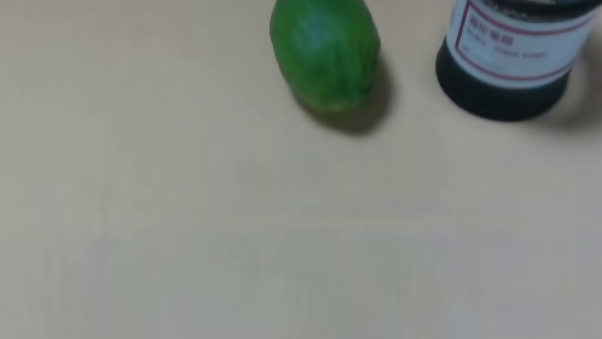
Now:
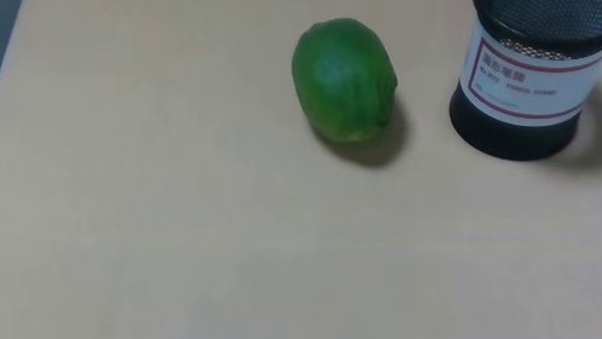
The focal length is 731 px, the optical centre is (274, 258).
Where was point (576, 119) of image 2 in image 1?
[565, 77]
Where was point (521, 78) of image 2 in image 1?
[509, 41]
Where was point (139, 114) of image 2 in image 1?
[113, 84]
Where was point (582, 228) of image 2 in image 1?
[572, 191]
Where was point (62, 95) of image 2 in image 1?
[30, 65]
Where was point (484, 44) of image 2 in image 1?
[470, 5]
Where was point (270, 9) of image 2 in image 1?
out of view
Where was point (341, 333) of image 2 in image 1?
[331, 314]
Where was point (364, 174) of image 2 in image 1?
[349, 142]
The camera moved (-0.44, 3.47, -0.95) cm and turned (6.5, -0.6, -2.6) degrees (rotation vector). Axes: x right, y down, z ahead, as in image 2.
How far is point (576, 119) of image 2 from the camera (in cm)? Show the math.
Match in image 1: (565, 77)
Lens distortion: small
Corrected for the turn = (565, 77) rotated by (-6.5, 0.6, 2.6) degrees = (574, 176)
Shift in y = 176 - 119 = 57 px
Pixels from centre = 176 - 258 = -82 px
Depth = (focal length * move down - pixels from centre * move ahead) / shift = (731 * 3.47 - (-82) * (-0.95)) / 57 = (2536.57 - 77.9) / 57 = 2458.67 / 57 = 43.1 cm
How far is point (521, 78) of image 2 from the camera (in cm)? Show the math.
Match in image 1: (509, 41)
Lens distortion: small
Corrected for the turn = (509, 41) rotated by (-6.5, 0.6, 2.6) degrees = (519, 139)
Shift in y = 139 - 78 = 61 px
Pixels from centre = 139 - 258 = -119 px
Depth = (focal length * move down - pixels from centre * move ahead) / shift = (731 * 3.47 - (-119) * (-0.95)) / 61 = (2536.57 - 113.05) / 61 = 2423.52 / 61 = 39.7 cm
